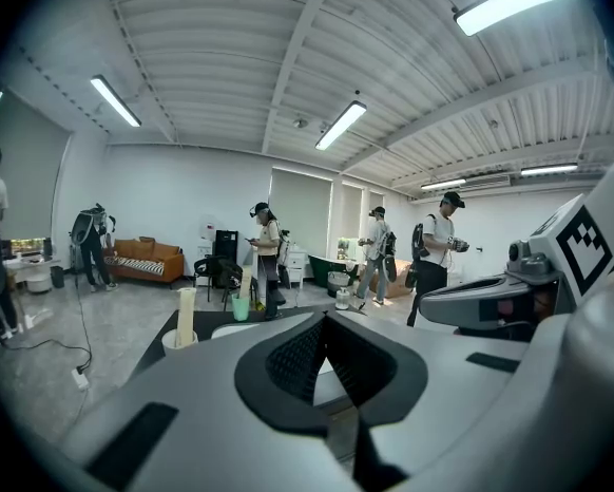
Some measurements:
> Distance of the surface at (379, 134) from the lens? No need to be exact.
approx. 7 ft
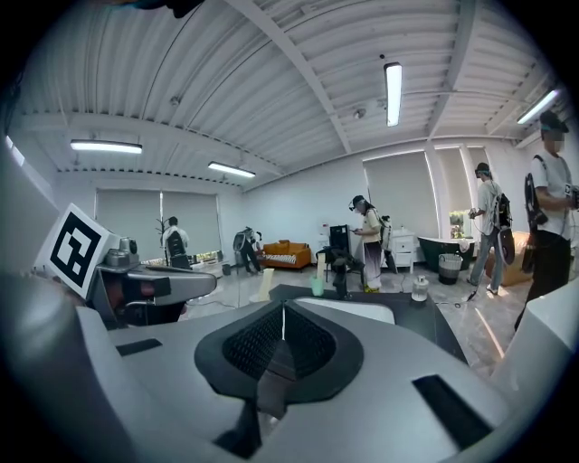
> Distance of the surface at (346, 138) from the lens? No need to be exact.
approx. 7 ft
